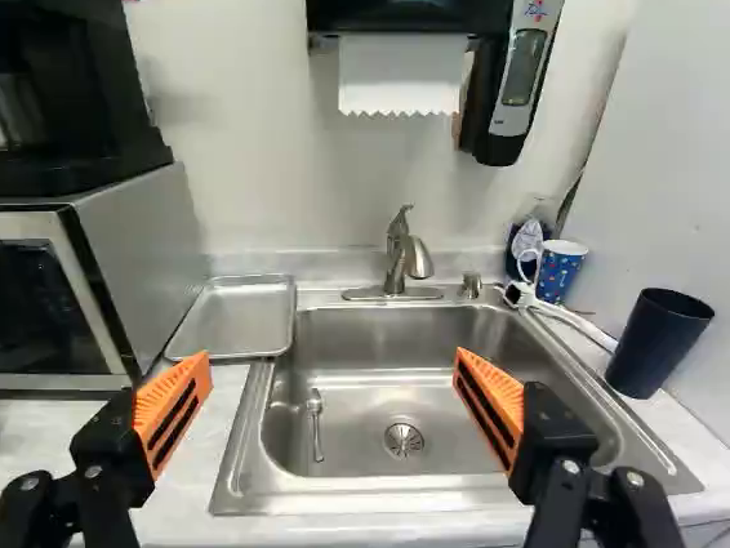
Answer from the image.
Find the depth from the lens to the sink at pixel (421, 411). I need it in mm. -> approximately 738 millimeters
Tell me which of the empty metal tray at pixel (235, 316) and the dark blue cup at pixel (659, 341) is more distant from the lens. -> the empty metal tray
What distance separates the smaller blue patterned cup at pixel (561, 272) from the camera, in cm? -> approximately 68.8 centimeters
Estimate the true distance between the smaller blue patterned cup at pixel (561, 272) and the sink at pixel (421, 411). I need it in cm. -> approximately 45.2 centimeters
